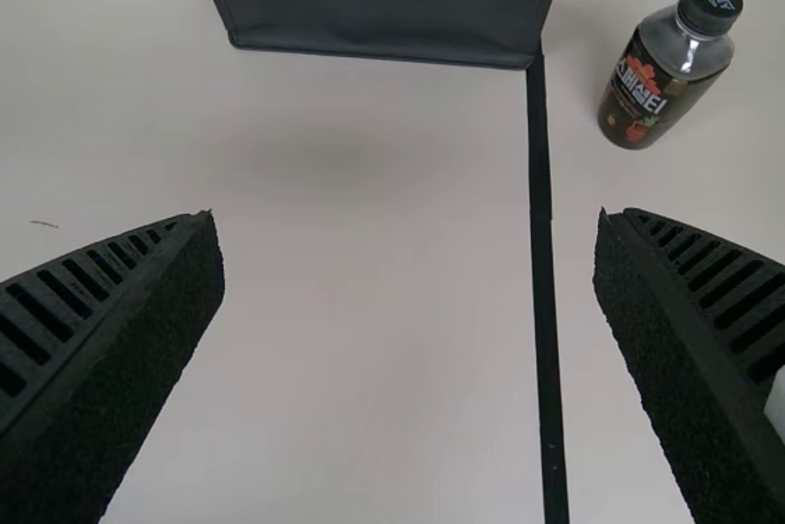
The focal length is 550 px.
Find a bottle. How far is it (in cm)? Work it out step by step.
Position in the image: (680, 48)
Endpoints: (637, 29), (701, 93)
Span in the image = sqrt((701 - 637)^2 + (93 - 29)^2) = 91 px
Actual span: about 7.0 cm
Depth = focal length * actual span / span in the image = 550 * 7.0 / 91 = 42.3 cm
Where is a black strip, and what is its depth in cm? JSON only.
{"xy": [538, 139], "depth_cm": 50.5}
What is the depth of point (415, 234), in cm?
45.8
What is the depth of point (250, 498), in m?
0.37
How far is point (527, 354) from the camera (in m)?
0.42
